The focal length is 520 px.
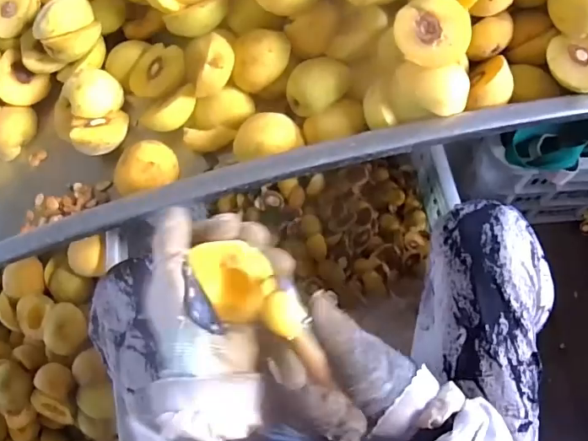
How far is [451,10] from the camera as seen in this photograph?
0.393 metres

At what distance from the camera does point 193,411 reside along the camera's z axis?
0.303 meters

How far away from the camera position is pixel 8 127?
53.5 cm

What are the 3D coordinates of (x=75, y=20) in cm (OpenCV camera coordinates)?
(-23.6, -21.9, 49.3)

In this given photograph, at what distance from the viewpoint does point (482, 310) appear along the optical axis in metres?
0.403

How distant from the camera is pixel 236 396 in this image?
319 millimetres

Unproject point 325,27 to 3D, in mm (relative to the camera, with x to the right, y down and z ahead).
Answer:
(28, -192, 489)

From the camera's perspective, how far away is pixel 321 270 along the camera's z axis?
0.684 meters

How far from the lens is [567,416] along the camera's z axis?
735 mm

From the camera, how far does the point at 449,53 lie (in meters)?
0.413

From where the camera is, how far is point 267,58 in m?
0.475

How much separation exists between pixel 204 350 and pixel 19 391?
17.05 inches

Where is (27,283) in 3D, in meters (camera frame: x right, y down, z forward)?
(-0.361, 0.074, 0.629)
